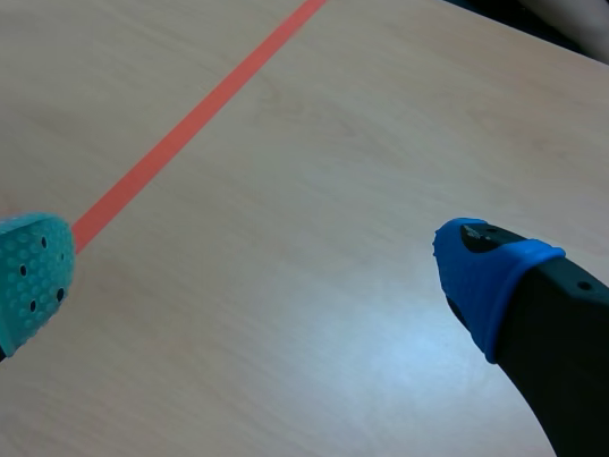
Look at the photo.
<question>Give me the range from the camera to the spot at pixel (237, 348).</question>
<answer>That's 301 millimetres.</answer>
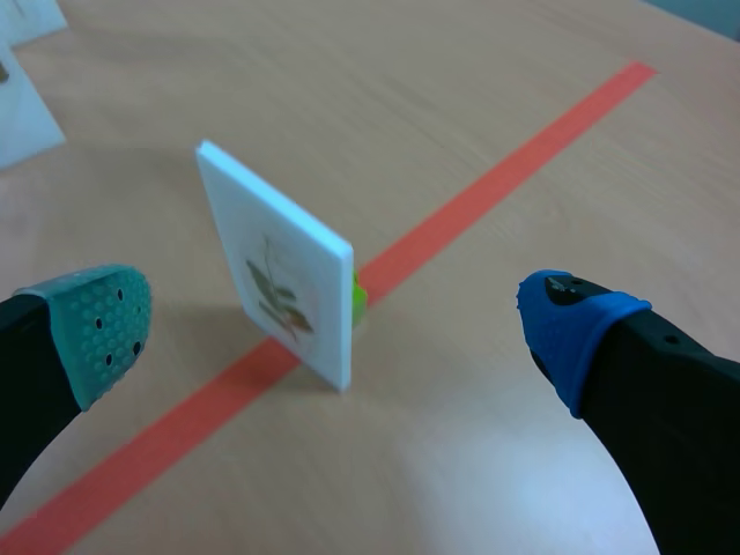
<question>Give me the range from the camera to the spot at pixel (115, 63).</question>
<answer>That's 337 millimetres.</answer>
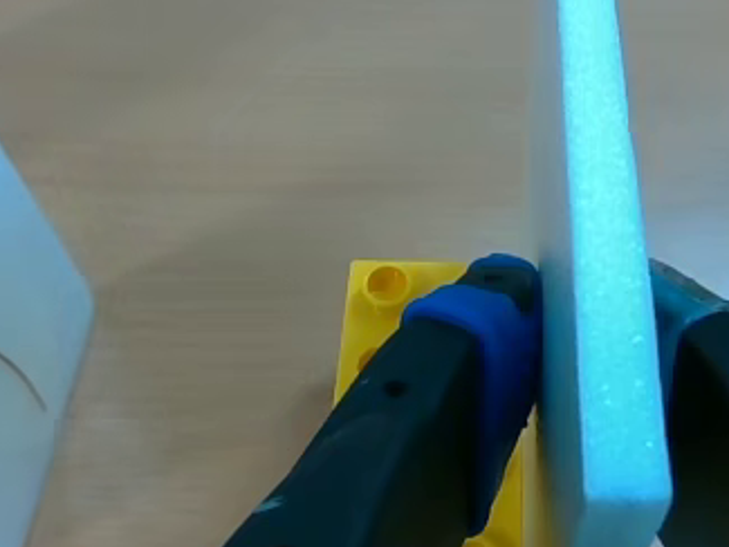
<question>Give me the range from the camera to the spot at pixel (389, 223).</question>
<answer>That's 201 millimetres.</answer>
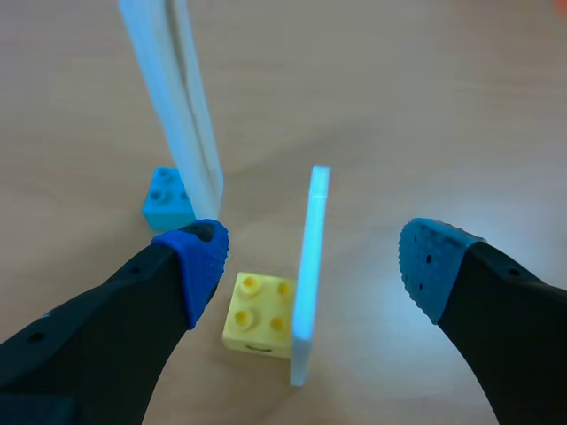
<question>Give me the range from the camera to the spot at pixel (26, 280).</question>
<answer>That's 179 millimetres.</answer>
